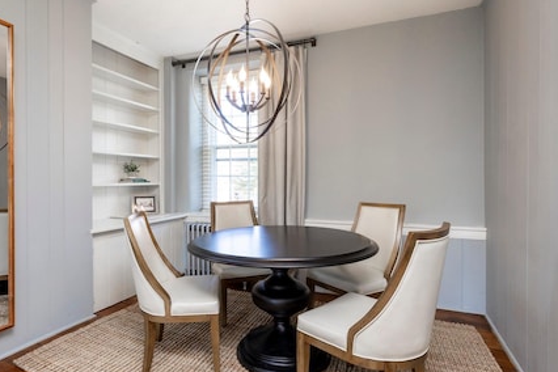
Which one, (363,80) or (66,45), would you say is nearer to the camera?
(66,45)

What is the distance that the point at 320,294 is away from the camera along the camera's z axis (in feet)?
12.0

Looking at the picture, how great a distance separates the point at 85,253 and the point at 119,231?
0.43 metres

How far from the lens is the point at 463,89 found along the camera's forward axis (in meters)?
3.32

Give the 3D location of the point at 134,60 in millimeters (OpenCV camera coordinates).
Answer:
(-1678, -1439, 3878)

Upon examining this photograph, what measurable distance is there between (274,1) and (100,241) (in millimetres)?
2525

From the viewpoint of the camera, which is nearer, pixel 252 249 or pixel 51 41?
pixel 252 249

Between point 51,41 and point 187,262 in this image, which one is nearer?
point 51,41

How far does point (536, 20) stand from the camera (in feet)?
6.72

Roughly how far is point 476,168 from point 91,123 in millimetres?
3307

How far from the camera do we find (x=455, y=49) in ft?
10.9

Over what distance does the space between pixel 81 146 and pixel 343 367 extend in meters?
2.48

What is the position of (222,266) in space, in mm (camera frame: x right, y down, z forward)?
(-468, 639, 2780)

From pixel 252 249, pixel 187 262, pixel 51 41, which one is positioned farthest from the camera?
pixel 187 262

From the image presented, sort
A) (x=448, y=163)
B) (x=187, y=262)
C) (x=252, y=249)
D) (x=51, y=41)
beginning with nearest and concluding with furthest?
1. (x=252, y=249)
2. (x=51, y=41)
3. (x=448, y=163)
4. (x=187, y=262)

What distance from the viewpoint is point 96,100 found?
11.1 ft

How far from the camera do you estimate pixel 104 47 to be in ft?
11.3

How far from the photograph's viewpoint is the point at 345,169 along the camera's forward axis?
143 inches

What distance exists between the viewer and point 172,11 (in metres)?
3.01

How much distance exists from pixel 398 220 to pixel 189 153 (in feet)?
8.10

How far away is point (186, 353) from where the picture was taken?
2301mm

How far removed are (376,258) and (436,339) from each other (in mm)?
675

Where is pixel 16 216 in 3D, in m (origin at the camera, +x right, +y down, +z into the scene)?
(-1.74, 0.20, 2.14)
